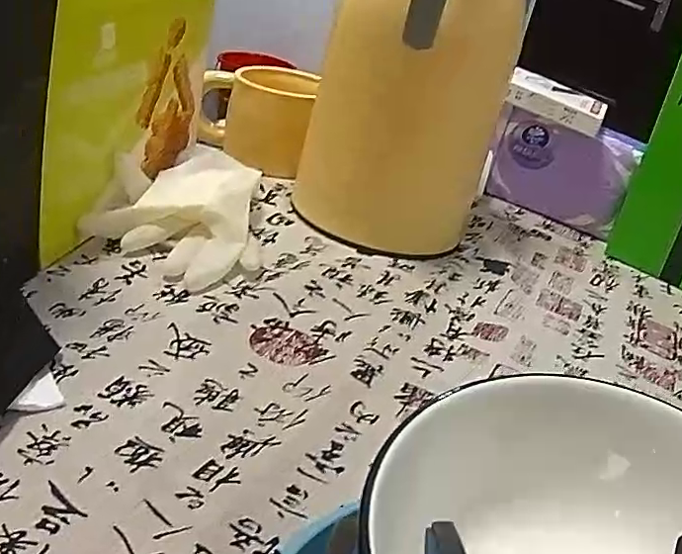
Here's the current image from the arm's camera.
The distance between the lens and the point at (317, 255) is 54 centimeters.
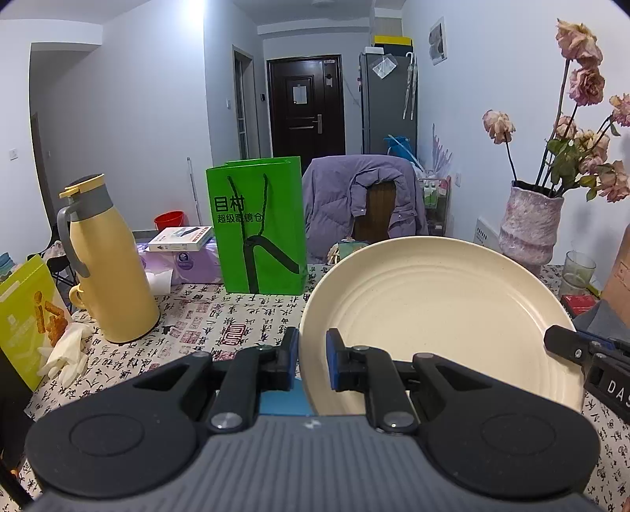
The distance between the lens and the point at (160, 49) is 209 centimeters.
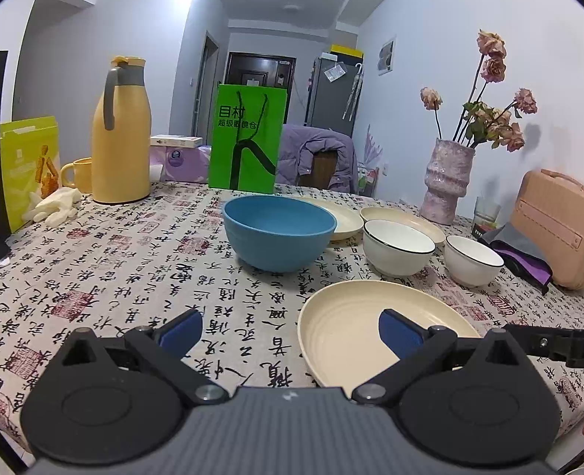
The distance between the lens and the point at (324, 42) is 409 centimeters.
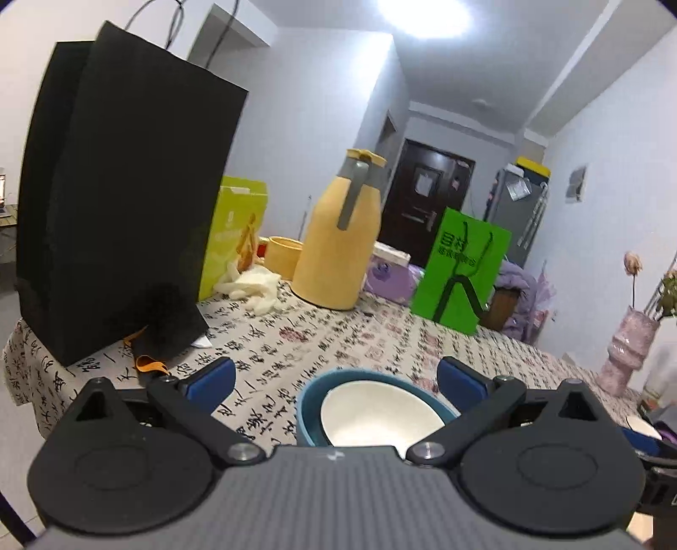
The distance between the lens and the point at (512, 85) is 261 centimeters.
